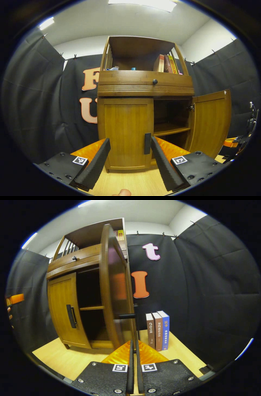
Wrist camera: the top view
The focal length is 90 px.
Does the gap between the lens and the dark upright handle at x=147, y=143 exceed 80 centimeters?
No.

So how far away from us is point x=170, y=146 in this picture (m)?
Roughly 0.101 meters from the viewpoint.

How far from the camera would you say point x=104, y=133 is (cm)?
Depth: 38.8 centimeters.

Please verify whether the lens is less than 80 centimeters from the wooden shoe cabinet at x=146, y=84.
Yes.

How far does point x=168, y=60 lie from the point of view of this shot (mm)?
That's 633 millimeters.

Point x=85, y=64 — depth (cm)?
Roughly 97.3 centimeters from the viewpoint.

